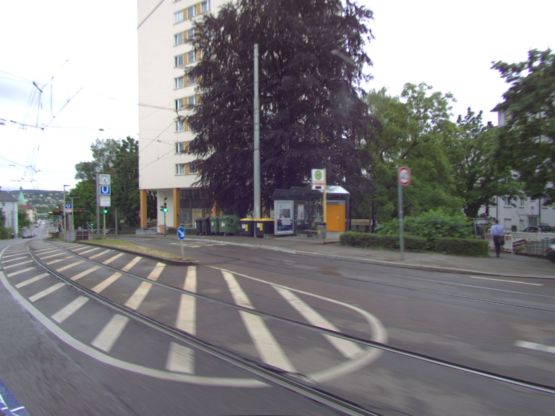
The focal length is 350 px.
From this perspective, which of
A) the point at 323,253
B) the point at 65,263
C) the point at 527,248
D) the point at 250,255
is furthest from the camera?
the point at 527,248

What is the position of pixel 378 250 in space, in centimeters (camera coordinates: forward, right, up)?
(1256, 361, -148)

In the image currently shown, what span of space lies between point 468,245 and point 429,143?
16881 mm

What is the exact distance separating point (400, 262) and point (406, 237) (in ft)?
11.1

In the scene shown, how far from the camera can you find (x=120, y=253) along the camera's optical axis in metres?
11.9

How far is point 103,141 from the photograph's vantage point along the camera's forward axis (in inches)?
2760

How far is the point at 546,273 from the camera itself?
9.33m

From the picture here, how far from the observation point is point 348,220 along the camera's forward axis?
17613 mm

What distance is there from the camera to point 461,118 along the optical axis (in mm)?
32100

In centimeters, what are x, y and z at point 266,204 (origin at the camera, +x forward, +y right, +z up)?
(2878, -92, 31)

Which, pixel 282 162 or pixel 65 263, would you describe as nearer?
pixel 65 263

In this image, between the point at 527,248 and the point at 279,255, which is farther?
the point at 527,248

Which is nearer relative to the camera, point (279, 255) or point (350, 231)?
point (279, 255)

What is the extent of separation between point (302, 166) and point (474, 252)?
1133cm

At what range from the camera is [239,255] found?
1184 centimetres

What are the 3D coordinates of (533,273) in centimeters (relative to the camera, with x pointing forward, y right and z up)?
(924, 662, -165)

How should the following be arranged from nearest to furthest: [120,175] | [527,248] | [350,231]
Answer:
[350,231] → [527,248] → [120,175]

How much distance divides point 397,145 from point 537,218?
2481cm

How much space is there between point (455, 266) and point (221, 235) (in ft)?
44.0

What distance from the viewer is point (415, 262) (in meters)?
10.6

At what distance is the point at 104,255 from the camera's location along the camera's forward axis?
11.5 m

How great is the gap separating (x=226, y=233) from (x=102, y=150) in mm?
55916

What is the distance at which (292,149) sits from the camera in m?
20.9
